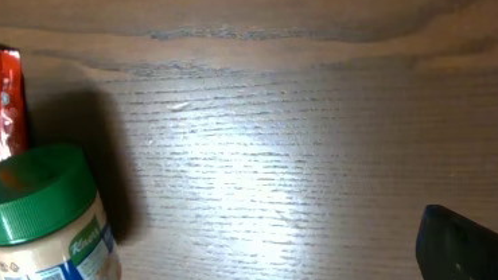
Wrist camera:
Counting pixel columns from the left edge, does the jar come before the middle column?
yes
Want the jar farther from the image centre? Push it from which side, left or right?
right
